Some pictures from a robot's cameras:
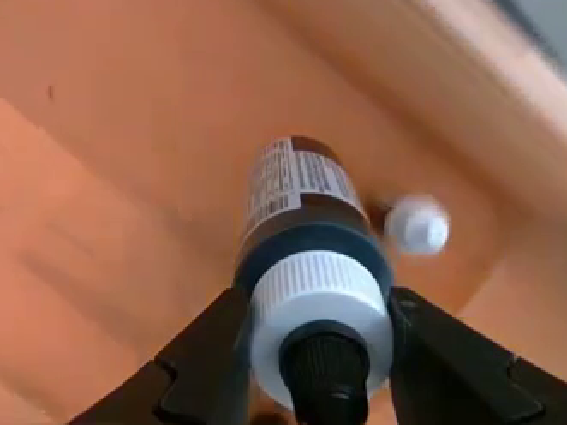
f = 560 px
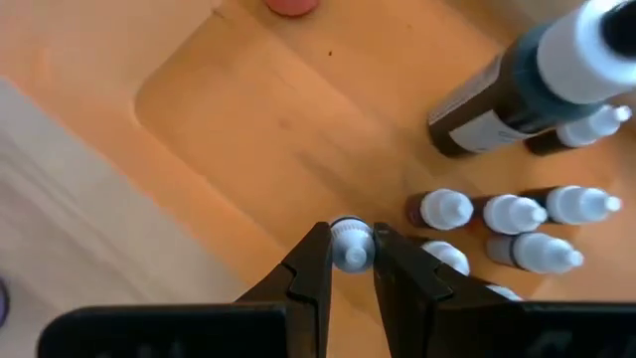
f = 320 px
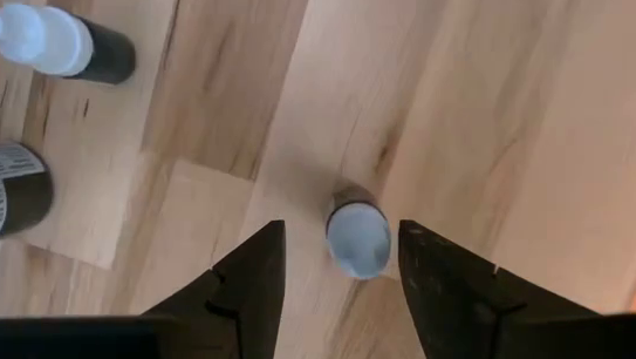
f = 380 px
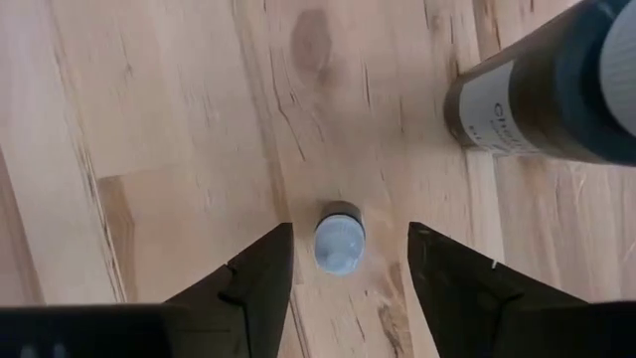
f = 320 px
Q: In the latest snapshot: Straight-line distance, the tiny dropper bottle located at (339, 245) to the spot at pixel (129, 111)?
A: Approximately 11.5cm.
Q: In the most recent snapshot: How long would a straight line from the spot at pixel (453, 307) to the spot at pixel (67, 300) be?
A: Approximately 17.9cm.
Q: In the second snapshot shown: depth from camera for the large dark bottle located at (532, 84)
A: Approximately 9.6cm.
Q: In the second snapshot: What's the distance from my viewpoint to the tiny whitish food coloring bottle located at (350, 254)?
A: Approximately 9.6cm.
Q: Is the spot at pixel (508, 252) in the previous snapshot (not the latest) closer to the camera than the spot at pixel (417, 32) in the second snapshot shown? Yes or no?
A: Yes.
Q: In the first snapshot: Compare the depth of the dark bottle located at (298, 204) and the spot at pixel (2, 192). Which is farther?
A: The spot at pixel (2, 192).
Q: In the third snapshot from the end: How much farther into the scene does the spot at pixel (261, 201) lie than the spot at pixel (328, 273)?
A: Approximately 8.3cm.
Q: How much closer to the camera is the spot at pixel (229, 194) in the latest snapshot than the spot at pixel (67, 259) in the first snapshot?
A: 5.6cm.
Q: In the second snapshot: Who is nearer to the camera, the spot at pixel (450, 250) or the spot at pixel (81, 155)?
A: The spot at pixel (450, 250).
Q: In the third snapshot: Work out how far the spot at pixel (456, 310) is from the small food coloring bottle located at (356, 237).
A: Approximately 3.4cm.
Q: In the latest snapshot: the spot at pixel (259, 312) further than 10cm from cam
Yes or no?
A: No.
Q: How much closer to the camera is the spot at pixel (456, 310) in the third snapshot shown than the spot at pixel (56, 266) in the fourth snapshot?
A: 8.3cm.
